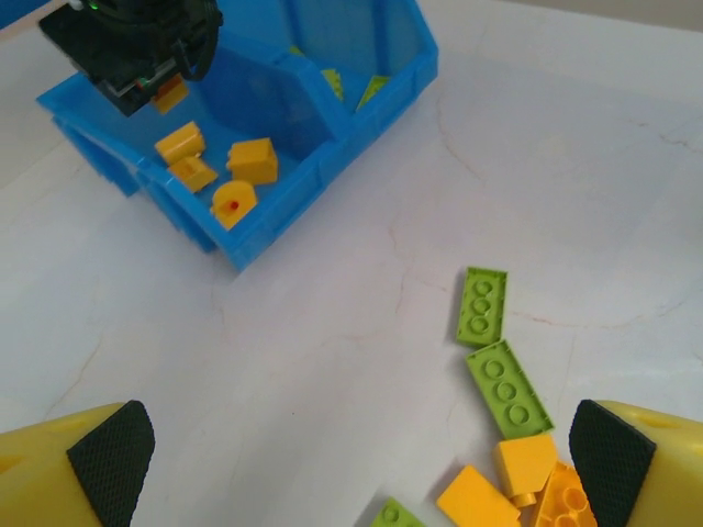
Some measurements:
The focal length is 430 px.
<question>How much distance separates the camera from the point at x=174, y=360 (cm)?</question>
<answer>34.8</answer>
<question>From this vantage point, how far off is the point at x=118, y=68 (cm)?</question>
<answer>28.5</answer>
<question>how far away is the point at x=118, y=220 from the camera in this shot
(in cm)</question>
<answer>44.5</answer>
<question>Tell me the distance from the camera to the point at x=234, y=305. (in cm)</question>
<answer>36.9</answer>
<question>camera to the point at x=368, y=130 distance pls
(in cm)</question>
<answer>41.1</answer>
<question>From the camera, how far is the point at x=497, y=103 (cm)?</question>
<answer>46.8</answer>
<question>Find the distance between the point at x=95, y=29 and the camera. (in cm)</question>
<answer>28.1</answer>
